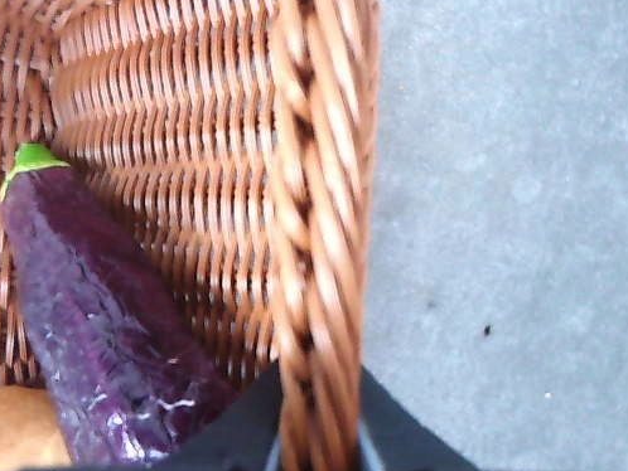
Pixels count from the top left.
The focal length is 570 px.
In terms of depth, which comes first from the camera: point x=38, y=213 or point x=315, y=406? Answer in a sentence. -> In the depth comparison of point x=38, y=213 and point x=315, y=406, the closer one is point x=315, y=406.
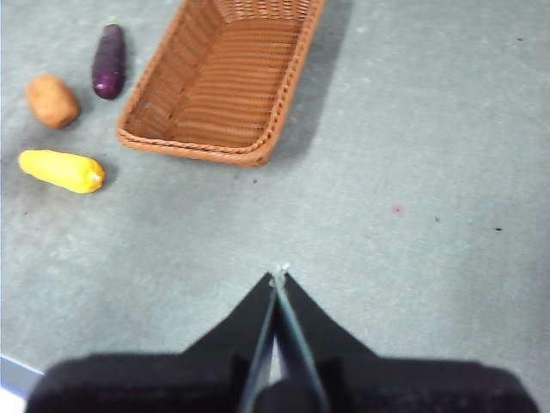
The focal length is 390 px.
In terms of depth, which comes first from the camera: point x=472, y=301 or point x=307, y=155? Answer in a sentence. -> In the depth comparison of point x=472, y=301 and point x=307, y=155, the closer one is point x=472, y=301.
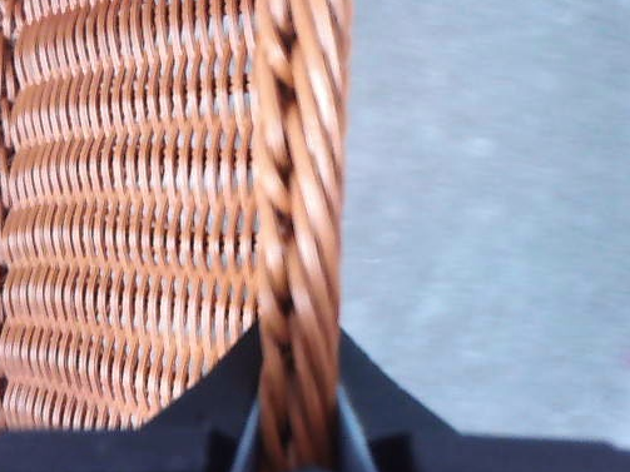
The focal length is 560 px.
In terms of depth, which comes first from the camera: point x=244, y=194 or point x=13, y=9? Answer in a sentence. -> In the depth comparison of point x=244, y=194 and point x=13, y=9, the closer one is point x=244, y=194.
